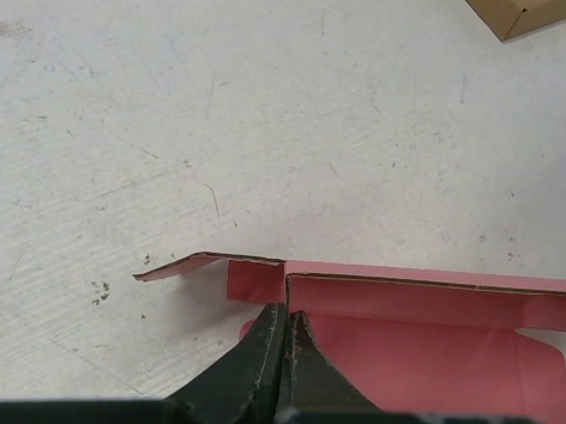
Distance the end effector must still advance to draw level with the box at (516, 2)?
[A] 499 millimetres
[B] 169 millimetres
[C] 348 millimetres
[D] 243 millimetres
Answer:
[D] 243 millimetres
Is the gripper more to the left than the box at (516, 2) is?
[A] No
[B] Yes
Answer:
[B] Yes
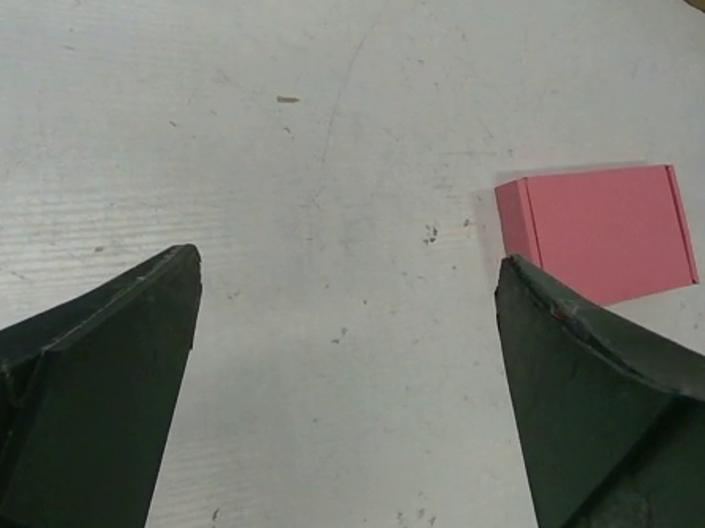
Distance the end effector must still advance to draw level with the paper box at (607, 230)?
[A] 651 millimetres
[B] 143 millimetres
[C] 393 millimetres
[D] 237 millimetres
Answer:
[B] 143 millimetres
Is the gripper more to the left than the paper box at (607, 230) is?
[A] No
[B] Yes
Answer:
[B] Yes
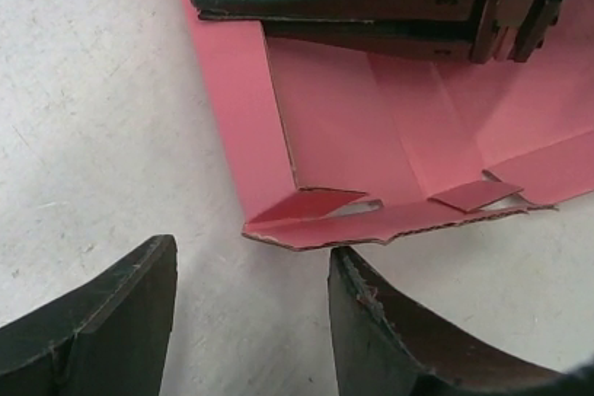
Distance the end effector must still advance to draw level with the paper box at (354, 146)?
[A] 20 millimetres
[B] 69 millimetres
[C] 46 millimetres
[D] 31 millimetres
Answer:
[C] 46 millimetres
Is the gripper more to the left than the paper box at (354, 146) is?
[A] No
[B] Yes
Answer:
[B] Yes
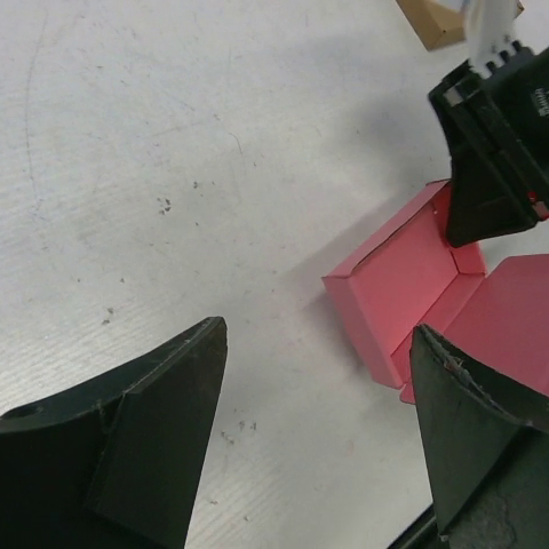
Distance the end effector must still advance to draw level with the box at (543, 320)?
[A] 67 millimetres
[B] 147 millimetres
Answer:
[A] 67 millimetres
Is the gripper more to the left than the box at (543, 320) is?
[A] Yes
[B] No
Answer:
[A] Yes
